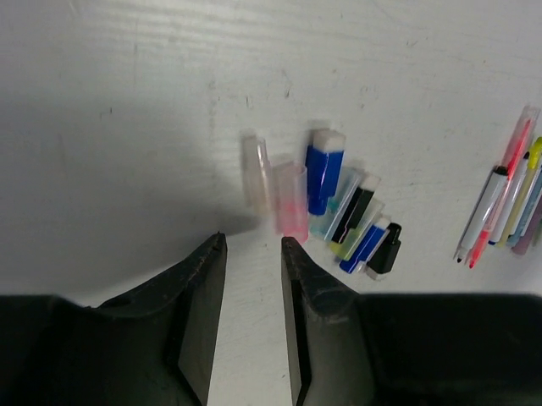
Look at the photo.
Any idea how wide the blue pen at (x=326, y=151) is? Tell me briefly.
Answer:
Approximately 1.5 centimeters.
how long is the blue pen at (x=326, y=151) actually, not in the image
Tell me briefly.
Answer:
About 4.1 centimeters, I think.
What's the range from the camera to the pink pen at (x=522, y=135)? Tell me briefly.
Answer:
Estimated at 23.9 centimeters.
How far away does the yellow pen at (x=535, y=151) sit from the point where this was shot? Answer in a sentence.
Answer:
I'd say 25.8 centimeters.
